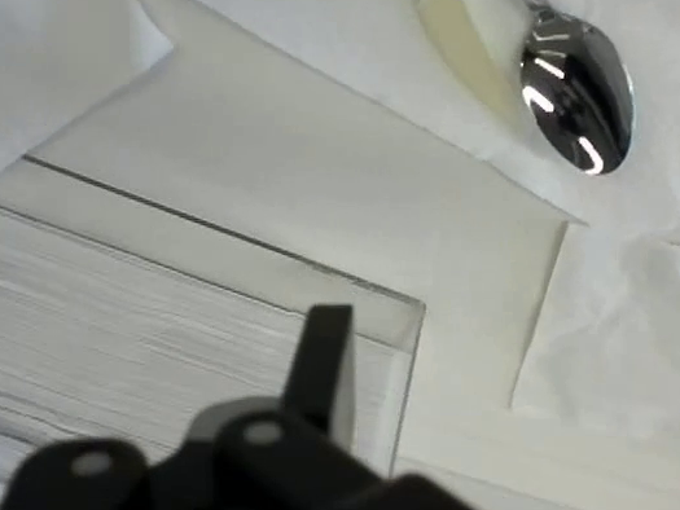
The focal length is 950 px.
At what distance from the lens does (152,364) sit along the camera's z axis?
0.381 meters

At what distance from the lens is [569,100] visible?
0.310 meters

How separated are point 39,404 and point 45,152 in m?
0.104

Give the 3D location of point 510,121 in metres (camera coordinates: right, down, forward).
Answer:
(0.061, -0.048, 0.334)

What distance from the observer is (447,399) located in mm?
451

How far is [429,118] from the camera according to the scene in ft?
1.120

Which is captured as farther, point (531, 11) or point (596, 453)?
point (596, 453)

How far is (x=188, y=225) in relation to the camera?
1.321 ft

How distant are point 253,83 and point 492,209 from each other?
102 millimetres

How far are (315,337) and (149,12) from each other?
225mm

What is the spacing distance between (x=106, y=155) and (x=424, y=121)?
5.14 inches

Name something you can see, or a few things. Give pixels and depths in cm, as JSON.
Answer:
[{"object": "cream-white knife", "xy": [460, 40], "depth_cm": 31.7}, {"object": "silver spoon", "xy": [577, 96], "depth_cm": 30.9}]

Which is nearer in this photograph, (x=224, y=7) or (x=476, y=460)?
(x=224, y=7)

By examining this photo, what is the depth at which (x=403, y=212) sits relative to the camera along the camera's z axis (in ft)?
1.233

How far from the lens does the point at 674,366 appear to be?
404 millimetres

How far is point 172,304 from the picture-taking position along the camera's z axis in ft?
1.325

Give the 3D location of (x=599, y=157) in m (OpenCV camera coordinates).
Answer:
(0.090, -0.034, 0.323)

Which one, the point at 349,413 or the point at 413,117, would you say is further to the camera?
the point at 413,117
